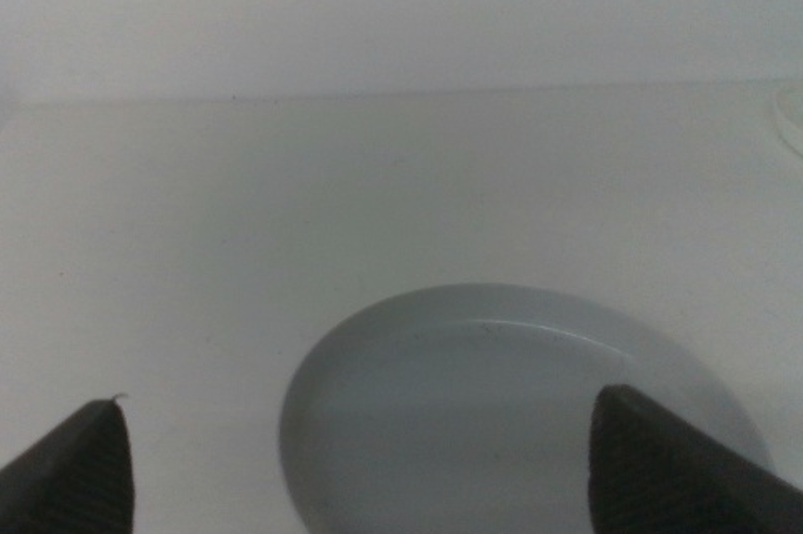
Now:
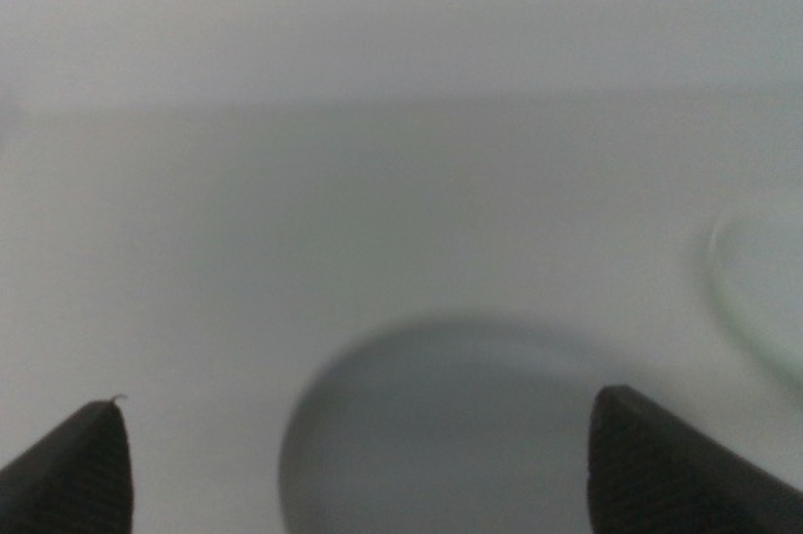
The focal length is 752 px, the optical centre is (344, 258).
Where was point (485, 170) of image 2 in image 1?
[491, 157]
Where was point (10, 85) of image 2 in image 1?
[8, 74]
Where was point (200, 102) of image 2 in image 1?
[200, 92]
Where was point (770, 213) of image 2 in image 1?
[784, 198]
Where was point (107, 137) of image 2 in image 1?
[105, 125]
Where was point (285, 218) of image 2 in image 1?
[286, 203]
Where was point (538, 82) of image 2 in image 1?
[544, 73]
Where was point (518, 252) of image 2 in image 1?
[526, 235]
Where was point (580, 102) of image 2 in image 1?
[587, 93]
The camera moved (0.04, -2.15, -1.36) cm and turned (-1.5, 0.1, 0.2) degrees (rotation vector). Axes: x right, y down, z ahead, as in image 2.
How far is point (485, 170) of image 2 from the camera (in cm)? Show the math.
Same point in image 1: (491, 157)
Lens distortion: small
With the camera's turn undone = (491, 157) rotated by (1.5, -0.1, -0.2) degrees = (490, 136)
Shift in y = 136 - 170 = -34 px
Pixels from centre = 136 - 258 = -122 px
Depth = (focal length * move down - pixels from centre * move ahead) / shift = (752 * (-2.15) - (-122) * (-1.36)) / (-34) = (-1616.8 - 165.92) / (-34) = -1782.72 / (-34) = 52.4 cm
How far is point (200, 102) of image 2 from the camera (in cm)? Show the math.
Same point in image 1: (200, 92)
Lens distortion: small
With the camera's turn undone = (200, 92) rotated by (1.5, -0.1, -0.2) degrees = (197, 72)
Shift in y = 72 - 102 = -30 px
Pixels from centre = 72 - 258 = -186 px
Depth = (focal length * move down - pixels from centre * move ahead) / shift = (752 * (-2.15) - (-186) * (-1.36)) / (-30) = (-1616.8 - 252.96) / (-30) = -1869.76 / (-30) = 62.3 cm
